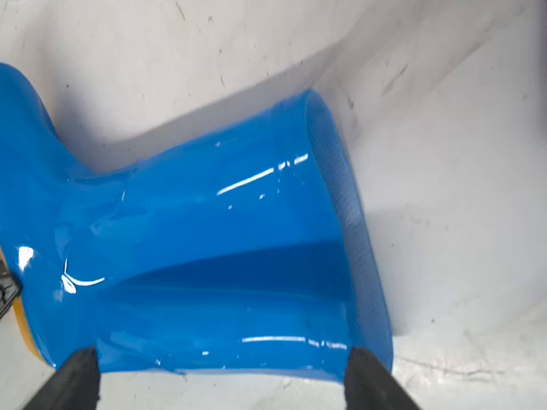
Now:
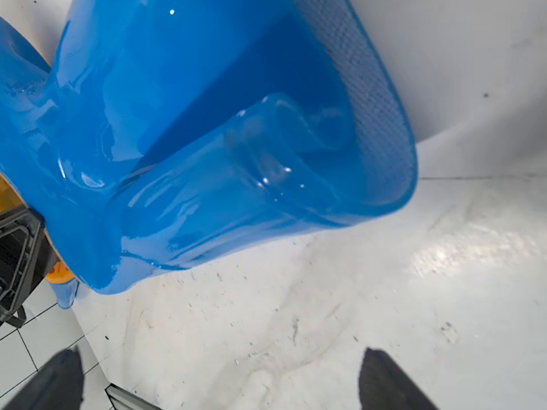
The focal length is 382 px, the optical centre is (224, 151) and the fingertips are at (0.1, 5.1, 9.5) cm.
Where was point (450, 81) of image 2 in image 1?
[417, 308]
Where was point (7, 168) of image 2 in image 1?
[1, 233]
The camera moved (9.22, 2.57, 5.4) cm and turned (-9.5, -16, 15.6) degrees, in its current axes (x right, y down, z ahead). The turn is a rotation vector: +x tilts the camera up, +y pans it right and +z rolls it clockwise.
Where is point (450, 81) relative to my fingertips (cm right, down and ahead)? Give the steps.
Same point in image 1: (417, 308)
Lens distortion: small
With the camera's turn undone = (417, 308) rotated by (9.5, 16, -15.6) degrees = (599, 182)
Parallax in x = 599 - 450 = 149 px
Pixels from centre = 599 - 224 = 375 px
Depth = (focal length * move right - pixels from centre * move ahead) / parallax = (382 * 9.22 - 375 * 5.4) / 149 = (3522.04 - 2025) / 149 = 1497.04 / 149 = 10.0 cm
Right of the camera = (x - centre x) * depth / focal length = (450 - 224) * 10.0 / 382 = 5.9 cm
Down from the camera = (y - centre y) * depth / focal length = (81 - 151) * 10.0 / 382 = -1.8 cm
From the fingertips = (right, down, depth) - fingertips = (5.9, -1.8, 10.0) - (0.1, 5.1, 9.5) = (5.8, -6.9, 0.5) cm
Between the fingers? no
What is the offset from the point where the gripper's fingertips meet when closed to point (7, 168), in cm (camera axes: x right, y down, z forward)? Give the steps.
Same point in image 1: (1, 233)
Lens distortion: small
With the camera's turn undone = (1, 233) rotated by (9.5, 16, -15.6) degrees = (147, 200)
Parallax in x = 147 - 7 = 140 px
Pixels from centre = 147 - 224 = -77 px
Depth = (focal length * move right - pixels from centre * move ahead) / parallax = (382 * 9.22 - (-77) * 5.4) / 140 = (3522.04 - (-415.8)) / 140 = 3937.84 / 140 = 28.1 cm
Right of the camera = (x - centre x) * depth / focal length = (7 - 224) * 28.1 / 382 = -16.0 cm
Down from the camera = (y - centre y) * depth / focal length = (168 - 151) * 28.1 / 382 = 1.3 cm
From the fingertips = (right, down, depth) - fingertips = (-16.0, 1.3, 28.1) - (0.1, 5.1, 9.5) = (-16.1, -3.8, 18.6) cm
Between the fingers? no
